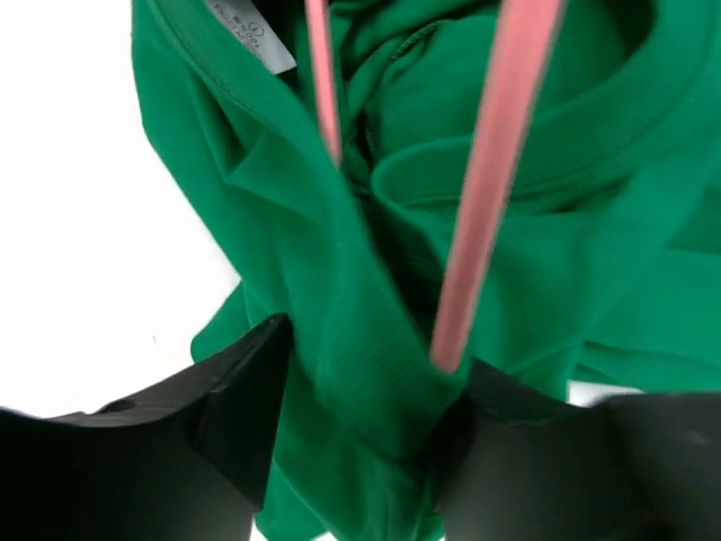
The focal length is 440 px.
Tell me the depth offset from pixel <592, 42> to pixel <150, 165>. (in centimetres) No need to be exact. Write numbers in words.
Six centimetres.
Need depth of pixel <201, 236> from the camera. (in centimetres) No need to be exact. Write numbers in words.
Twenty centimetres.
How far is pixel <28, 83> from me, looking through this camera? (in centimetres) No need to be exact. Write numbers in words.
Twenty centimetres.
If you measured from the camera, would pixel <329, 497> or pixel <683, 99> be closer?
Pixel <683, 99>.
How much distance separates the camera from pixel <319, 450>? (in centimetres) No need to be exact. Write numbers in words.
Fifteen centimetres.
